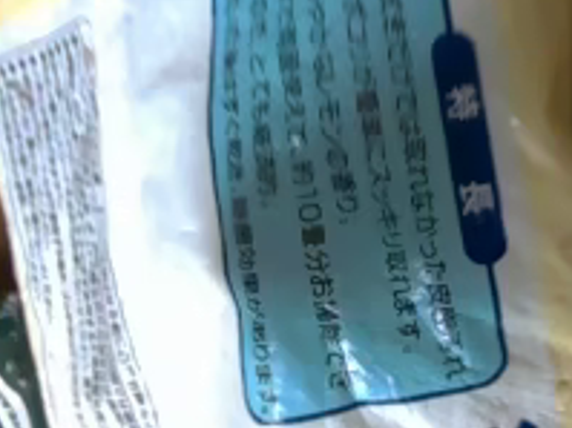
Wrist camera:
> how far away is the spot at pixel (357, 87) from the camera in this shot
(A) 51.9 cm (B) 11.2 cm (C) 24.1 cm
B
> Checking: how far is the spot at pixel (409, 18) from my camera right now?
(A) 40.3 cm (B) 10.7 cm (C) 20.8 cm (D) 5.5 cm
B
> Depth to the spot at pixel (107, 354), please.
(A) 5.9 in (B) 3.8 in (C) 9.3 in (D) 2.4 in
A
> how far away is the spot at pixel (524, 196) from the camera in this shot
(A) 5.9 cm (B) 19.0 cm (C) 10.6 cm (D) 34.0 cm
C
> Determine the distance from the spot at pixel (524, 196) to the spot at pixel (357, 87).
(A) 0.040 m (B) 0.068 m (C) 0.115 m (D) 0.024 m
D
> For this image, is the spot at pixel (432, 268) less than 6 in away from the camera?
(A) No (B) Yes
B
